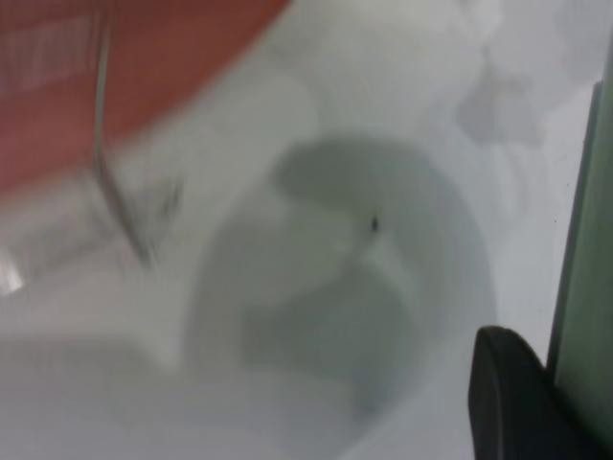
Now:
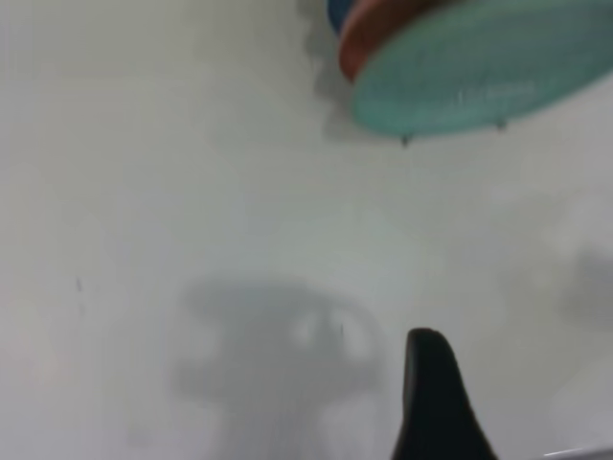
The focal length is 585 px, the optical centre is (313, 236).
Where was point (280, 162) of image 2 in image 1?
out of view
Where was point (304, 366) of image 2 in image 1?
out of view
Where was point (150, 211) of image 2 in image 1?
out of view
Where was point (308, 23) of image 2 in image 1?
out of view
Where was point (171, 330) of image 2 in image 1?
out of view
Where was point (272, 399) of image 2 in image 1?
out of view
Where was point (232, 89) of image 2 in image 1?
out of view
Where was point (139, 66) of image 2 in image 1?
out of view
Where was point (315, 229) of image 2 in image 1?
out of view
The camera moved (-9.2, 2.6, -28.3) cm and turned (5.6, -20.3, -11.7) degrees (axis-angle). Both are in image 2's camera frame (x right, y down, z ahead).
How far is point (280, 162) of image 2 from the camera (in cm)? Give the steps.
Same point in image 1: out of view, so can't triangulate
Estimated depth ~ 48.6 cm
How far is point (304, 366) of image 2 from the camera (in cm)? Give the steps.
Same point in image 1: out of view, so can't triangulate
Estimated depth ~ 47.7 cm
